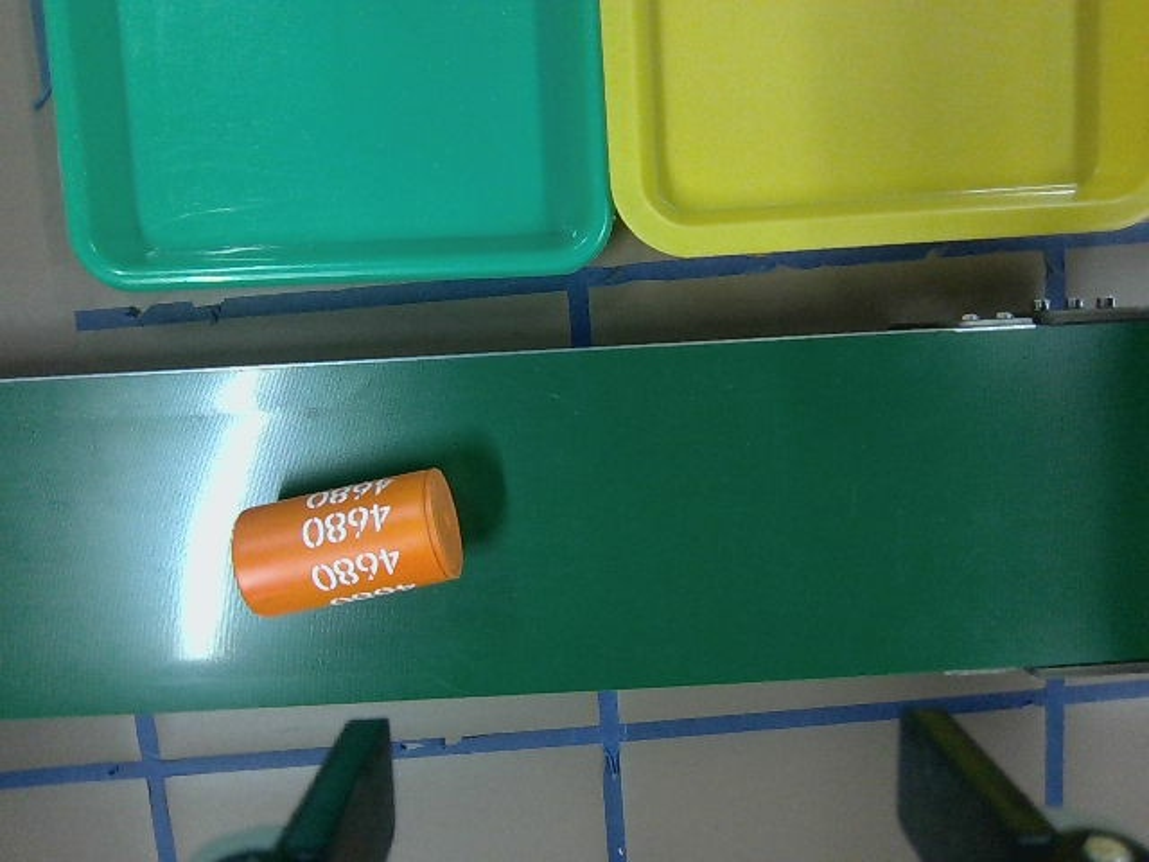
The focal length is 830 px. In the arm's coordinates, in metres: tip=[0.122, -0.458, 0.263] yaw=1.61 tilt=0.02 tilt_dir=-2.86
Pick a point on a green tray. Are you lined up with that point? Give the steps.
Green tray: pixel (254, 142)
Where the gripper would land: (610, 534)
Gap right in the image: about -0.168 m
Gap up in the image: about 0.182 m
Image right, in the arm's axes = (cos(yaw), sin(yaw)) = (cos(1.61), sin(1.61)) = (-0.039, 0.999)
Image up, in the arm's axes = (-sin(yaw), cos(yaw)) = (-0.999, -0.039)
Move = gap right * image right + gap up * image up = -0.168 * (-0.039, 0.999) + 0.182 * (-0.999, -0.039) = (-0.175, -0.175) m
Target = tip + move = (0.122, -0.458) + (-0.175, -0.175) = (-0.053, -0.633) m
Distance to move = sqrt((-0.175)^2 + (-0.175)^2) = 0.247 m
Lined up (within 0.02 m)? 0.247 >= 0.02, so no
